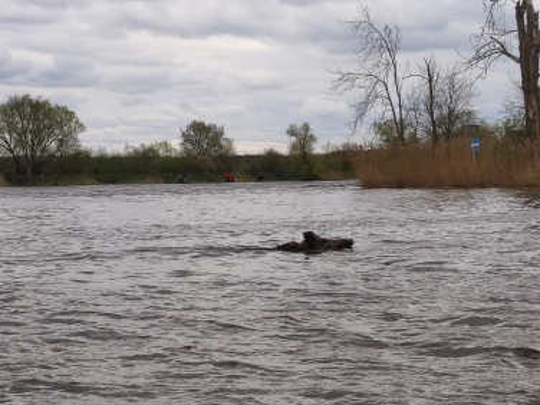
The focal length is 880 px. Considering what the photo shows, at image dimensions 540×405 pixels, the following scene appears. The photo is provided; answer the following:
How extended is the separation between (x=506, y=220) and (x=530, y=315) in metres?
10.0

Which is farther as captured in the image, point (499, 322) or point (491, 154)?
point (491, 154)

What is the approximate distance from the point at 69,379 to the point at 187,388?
716 millimetres

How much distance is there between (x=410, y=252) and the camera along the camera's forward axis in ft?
38.1

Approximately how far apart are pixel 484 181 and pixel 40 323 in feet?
84.8

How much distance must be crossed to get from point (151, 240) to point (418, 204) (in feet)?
31.6

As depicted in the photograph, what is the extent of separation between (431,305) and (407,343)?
61.7 inches

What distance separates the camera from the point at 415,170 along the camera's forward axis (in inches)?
1298

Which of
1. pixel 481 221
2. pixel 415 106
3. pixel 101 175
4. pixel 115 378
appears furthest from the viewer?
pixel 101 175

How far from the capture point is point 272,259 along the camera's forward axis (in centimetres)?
1134

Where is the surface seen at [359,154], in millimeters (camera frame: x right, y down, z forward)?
(3593, -1919, 35341)

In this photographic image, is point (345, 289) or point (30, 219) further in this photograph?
point (30, 219)

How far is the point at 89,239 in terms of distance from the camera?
15.3 metres

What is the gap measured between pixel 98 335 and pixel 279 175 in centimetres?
7270

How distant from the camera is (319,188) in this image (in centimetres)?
4461

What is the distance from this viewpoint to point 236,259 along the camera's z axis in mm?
11447

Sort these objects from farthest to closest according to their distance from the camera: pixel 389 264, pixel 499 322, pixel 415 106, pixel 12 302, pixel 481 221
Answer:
pixel 415 106 → pixel 481 221 → pixel 389 264 → pixel 12 302 → pixel 499 322

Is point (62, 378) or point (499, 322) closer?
point (62, 378)

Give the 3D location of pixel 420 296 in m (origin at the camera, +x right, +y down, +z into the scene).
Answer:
(1.32, 0.83, 7.69)

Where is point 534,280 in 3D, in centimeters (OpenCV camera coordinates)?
(253, 75, 838)

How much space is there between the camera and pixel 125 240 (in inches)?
584

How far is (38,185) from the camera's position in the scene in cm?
6681

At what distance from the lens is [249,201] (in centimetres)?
3108
